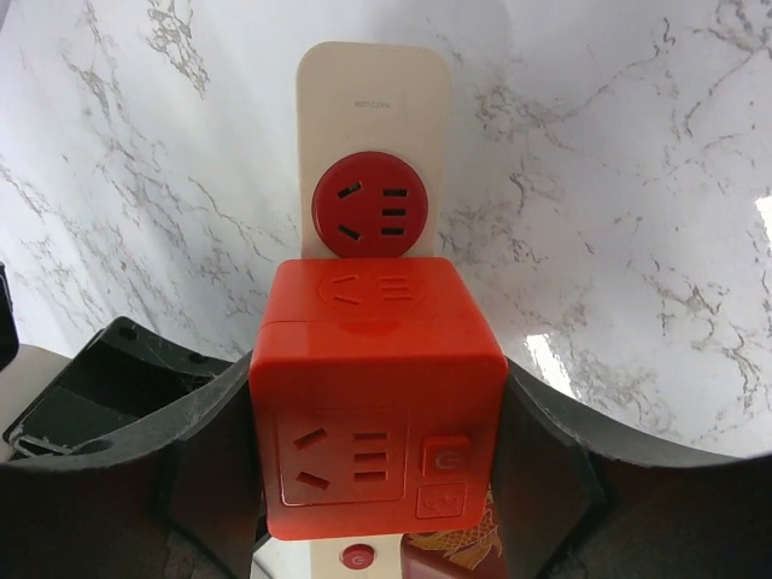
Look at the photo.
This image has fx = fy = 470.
- Is the breadth of the brighter red socket block at (379, 370) smaller than 4cm?
A: Yes
B: No
- B
- What distance is the brighter red socket block at (379, 370) from the camera at?
A: 10.5cm
B: 22.6cm
- A
